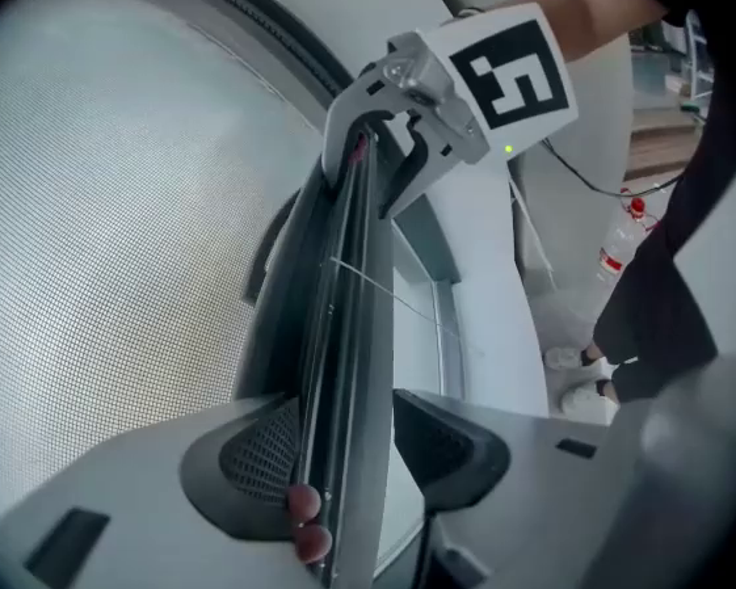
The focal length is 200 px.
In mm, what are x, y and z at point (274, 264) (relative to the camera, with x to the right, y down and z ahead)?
(-50, -17, 100)

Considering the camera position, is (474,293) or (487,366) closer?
(487,366)

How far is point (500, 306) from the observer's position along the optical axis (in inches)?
29.42

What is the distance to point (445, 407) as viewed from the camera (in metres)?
0.064

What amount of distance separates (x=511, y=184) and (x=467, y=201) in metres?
0.146

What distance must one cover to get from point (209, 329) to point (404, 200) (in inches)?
7.87

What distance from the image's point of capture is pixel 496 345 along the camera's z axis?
2.292ft

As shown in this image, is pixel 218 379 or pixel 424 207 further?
pixel 424 207

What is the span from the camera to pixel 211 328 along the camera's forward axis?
12.5 centimetres

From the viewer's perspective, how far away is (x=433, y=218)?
610 mm

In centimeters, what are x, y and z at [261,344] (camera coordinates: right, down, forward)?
(-5.0, 2.4, 8.4)

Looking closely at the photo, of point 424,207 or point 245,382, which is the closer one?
point 245,382

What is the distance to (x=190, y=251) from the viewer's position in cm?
12.2

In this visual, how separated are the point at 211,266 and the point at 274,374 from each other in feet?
0.384

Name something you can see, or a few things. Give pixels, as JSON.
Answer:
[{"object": "bottle", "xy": [612, 244]}, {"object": "bar", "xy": [348, 361]}]

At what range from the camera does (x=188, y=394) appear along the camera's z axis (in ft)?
0.316

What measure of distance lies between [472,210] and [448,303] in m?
0.392

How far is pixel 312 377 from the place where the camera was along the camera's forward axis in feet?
0.309
